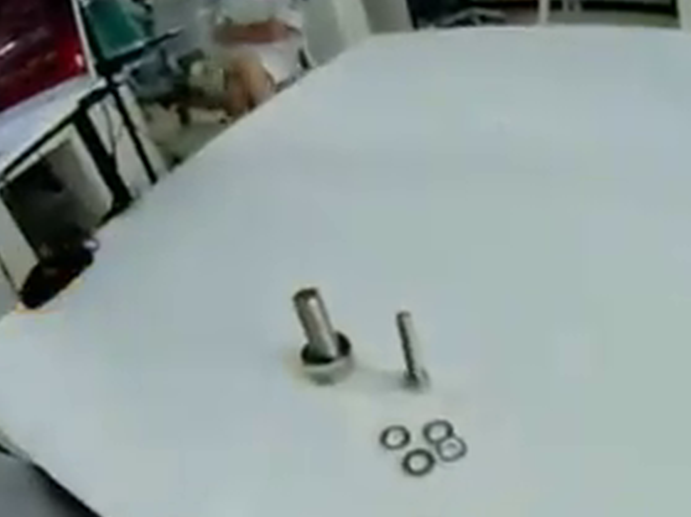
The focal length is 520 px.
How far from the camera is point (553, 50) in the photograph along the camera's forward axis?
0.867 metres

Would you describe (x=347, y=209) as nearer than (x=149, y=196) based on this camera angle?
Yes

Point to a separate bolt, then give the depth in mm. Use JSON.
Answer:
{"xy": [409, 350], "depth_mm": 318}

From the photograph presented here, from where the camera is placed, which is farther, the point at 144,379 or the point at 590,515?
the point at 144,379

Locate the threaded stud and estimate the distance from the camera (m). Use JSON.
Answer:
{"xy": [320, 330], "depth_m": 0.340}

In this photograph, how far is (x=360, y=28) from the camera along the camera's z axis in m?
3.692

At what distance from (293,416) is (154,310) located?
0.220 m

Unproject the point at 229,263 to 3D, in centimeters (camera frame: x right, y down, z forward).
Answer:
(-11.7, 0.4, 52.2)

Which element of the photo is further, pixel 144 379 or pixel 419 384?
pixel 144 379

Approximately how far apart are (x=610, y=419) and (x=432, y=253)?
217 millimetres

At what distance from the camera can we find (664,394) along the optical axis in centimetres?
27.3

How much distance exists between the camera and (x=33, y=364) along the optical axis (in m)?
0.467

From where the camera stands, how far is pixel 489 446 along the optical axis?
28.3 cm

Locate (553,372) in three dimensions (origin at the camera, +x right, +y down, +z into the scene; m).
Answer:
(0.135, 0.070, 0.314)

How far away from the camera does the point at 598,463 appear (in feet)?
0.828

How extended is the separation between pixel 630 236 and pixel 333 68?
83.4cm

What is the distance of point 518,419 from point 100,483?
28.9cm

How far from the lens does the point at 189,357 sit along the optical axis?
0.416m

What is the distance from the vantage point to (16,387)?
44.2 cm
